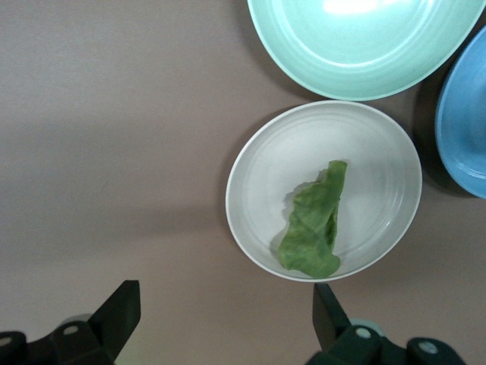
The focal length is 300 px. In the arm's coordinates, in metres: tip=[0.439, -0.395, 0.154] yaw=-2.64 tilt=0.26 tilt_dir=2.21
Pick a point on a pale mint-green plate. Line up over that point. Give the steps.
Pale mint-green plate: at (348, 49)
Going straight down, the gripper lands at: (229, 202)
Error right in the image: about 0.111 m
Error up in the image: about 0.138 m
Image right, in the arm's axes = (cos(yaw), sin(yaw)) = (cos(-2.64), sin(-2.64)) = (-0.877, -0.481)
Image up, in the arm's axes = (-sin(yaw), cos(yaw)) = (0.481, -0.877)
Move = error right * image right + error up * image up = 0.111 * (-0.877, -0.481) + 0.138 * (0.481, -0.877) = (-0.031, -0.174) m
Target = tip + move = (0.439, -0.395) + (-0.031, -0.174) = (0.408, -0.569) m
Length of the move = sqrt((-0.031)^2 + (-0.174)^2) = 0.177 m
Lined up to begin with (within 0.02 m)? 0.177 >= 0.02, so no
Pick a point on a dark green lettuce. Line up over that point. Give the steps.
Dark green lettuce: at (306, 247)
Going straight down, the gripper lands at: (229, 202)
Error right in the image: about 0.076 m
Error up in the image: about -0.047 m
Image right, in the arm's axes = (cos(yaw), sin(yaw)) = (cos(-2.64), sin(-2.64)) = (-0.877, -0.481)
Image up, in the arm's axes = (-sin(yaw), cos(yaw)) = (0.481, -0.877)
Move = error right * image right + error up * image up = 0.076 * (-0.877, -0.481) + (-0.047) * (0.481, -0.877) = (-0.089, 0.005) m
Target = tip + move = (0.439, -0.395) + (-0.089, 0.005) = (0.350, -0.390) m
Length of the move = sqrt((-0.089)^2 + 0.005^2) = 0.089 m
Lined up to begin with (within 0.02 m)? 0.089 >= 0.02, so no
